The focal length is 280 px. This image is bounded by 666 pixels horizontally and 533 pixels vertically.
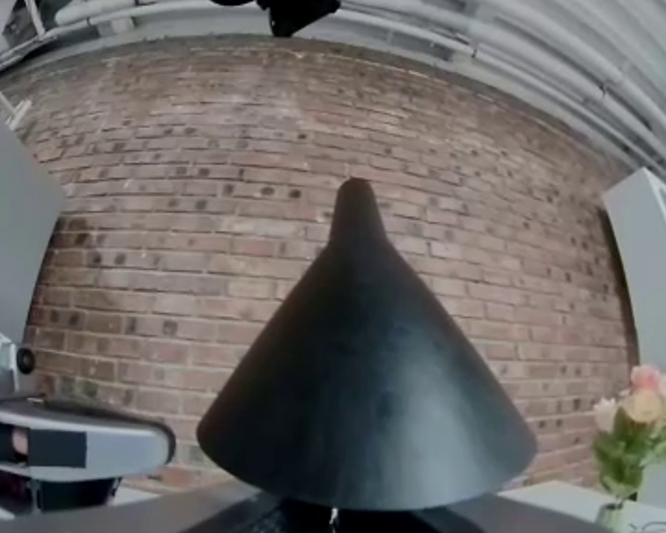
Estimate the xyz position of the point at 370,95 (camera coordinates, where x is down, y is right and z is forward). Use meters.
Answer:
(-0.697, 0.148, 1.073)

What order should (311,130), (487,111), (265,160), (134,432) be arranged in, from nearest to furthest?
1. (134,432)
2. (265,160)
3. (311,130)
4. (487,111)

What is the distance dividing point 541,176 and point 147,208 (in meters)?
1.534

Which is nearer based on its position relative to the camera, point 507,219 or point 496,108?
point 507,219

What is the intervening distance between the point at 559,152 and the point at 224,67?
165.8 centimetres

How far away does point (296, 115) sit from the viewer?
95.4 centimetres

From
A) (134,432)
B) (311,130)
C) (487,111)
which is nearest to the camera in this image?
(134,432)

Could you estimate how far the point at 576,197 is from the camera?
1.114 m

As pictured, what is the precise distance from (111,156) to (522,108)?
193.4 cm

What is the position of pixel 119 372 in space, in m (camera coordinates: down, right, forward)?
(0.241, -0.528, 0.555)

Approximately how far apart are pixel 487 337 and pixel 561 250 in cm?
57.7

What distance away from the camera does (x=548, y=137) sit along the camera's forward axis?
49.99 inches

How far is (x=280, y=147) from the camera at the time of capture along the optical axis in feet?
2.895

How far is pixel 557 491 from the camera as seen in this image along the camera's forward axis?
0.474m

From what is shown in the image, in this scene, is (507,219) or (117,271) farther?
(507,219)

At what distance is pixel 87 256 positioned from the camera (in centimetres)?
65.5

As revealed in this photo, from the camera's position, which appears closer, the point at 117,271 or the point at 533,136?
the point at 117,271

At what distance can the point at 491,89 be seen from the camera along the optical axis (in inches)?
52.44

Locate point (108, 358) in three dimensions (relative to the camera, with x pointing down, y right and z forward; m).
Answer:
(0.207, -0.564, 0.563)

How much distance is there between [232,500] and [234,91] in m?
1.217

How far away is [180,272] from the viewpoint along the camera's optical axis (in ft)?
2.219

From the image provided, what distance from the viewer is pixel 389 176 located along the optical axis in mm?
904

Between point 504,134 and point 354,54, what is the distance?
782 millimetres
